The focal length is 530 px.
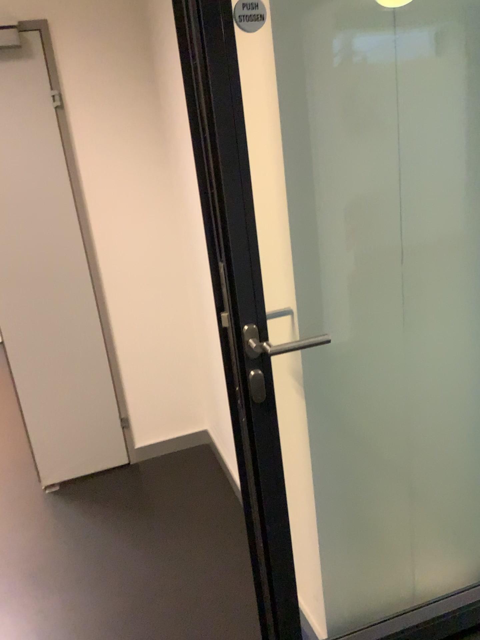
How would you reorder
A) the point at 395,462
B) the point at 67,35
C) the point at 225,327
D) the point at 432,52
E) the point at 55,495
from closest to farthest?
1. the point at 225,327
2. the point at 432,52
3. the point at 395,462
4. the point at 67,35
5. the point at 55,495

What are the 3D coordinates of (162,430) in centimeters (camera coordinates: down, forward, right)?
(61, 278, -40)

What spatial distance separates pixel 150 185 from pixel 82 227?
36 centimetres

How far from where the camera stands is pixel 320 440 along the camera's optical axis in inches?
52.4

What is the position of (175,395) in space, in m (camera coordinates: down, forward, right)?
(0.42, 2.75, -0.33)

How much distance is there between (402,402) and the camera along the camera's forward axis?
139 cm

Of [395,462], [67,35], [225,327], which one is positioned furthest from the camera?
[67,35]

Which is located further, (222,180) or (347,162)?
(347,162)

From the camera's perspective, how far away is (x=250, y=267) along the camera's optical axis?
3.43 feet

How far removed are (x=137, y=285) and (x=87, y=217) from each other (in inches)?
15.1

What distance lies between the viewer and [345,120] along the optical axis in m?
1.16

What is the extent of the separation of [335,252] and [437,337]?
0.38 metres

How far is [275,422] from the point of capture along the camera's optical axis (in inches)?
45.2

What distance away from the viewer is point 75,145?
229 cm

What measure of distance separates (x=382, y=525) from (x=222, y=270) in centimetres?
90

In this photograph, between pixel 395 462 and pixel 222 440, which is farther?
pixel 222 440

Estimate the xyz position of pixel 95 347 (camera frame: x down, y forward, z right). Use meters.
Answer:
(0.16, 2.53, -0.68)

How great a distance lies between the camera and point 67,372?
2508 mm

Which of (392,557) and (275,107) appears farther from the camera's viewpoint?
(392,557)

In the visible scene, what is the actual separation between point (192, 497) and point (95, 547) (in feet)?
1.51

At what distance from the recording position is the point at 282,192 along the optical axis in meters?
1.17

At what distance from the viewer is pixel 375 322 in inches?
51.4

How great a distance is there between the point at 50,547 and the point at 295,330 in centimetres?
156
